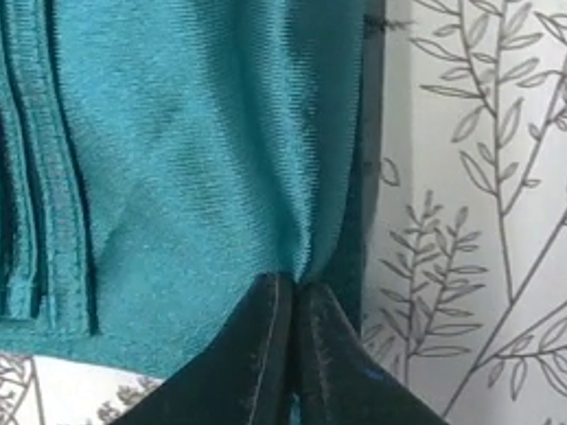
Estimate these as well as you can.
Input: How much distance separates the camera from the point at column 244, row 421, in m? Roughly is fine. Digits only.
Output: 0.09
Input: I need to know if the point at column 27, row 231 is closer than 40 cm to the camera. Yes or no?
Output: Yes
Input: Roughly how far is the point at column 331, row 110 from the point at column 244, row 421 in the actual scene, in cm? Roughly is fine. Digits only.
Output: 7
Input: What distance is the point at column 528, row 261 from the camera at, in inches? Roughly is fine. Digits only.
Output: 6
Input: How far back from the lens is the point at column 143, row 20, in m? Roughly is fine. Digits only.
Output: 0.15
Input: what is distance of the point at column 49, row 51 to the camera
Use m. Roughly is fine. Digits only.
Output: 0.16
